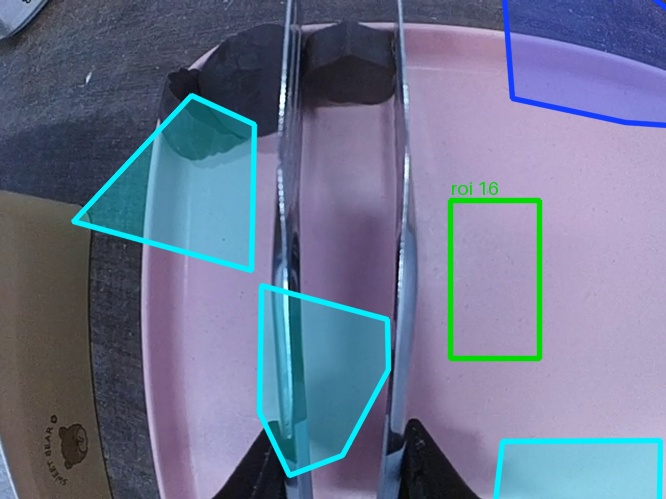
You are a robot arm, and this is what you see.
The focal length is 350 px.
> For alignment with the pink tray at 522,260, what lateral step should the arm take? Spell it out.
Right fifty-three millimetres
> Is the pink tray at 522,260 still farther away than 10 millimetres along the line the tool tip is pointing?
Yes
